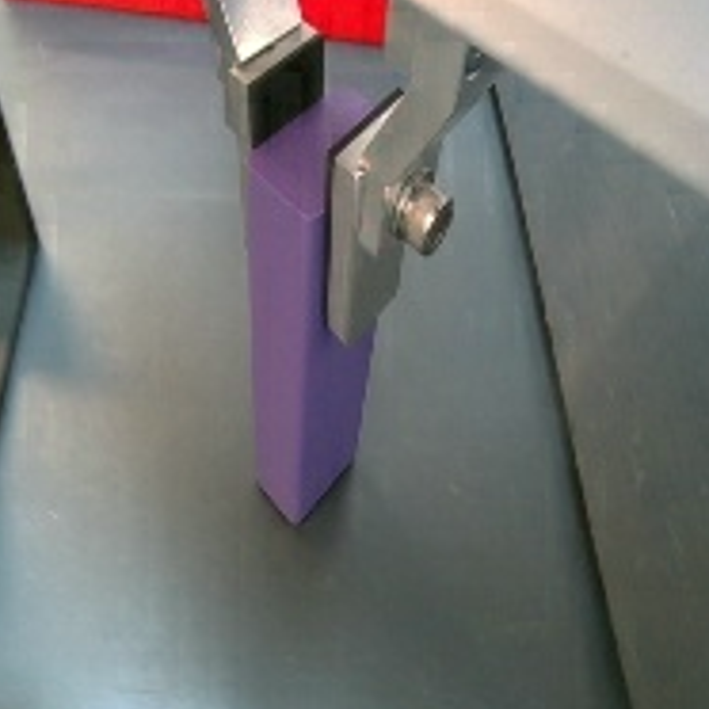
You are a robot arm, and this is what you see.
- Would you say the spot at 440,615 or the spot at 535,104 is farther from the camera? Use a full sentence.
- For the spot at 440,615 versus the spot at 535,104, the deeper object is the spot at 535,104.
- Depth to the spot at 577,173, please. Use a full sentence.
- The distance from the camera to the spot at 577,173 is 26.2 cm.
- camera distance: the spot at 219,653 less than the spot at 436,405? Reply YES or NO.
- YES
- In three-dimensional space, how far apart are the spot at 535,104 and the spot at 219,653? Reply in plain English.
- Straight-line distance, the spot at 535,104 to the spot at 219,653: 23.2 cm.
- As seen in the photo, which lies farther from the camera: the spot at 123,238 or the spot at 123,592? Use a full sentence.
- Ranking the spot at 123,238 and the spot at 123,592 by depth, the farther comes out as the spot at 123,238.
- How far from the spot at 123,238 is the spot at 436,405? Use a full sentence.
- The direct distance between the spot at 436,405 and the spot at 123,238 works out to 13.9 cm.
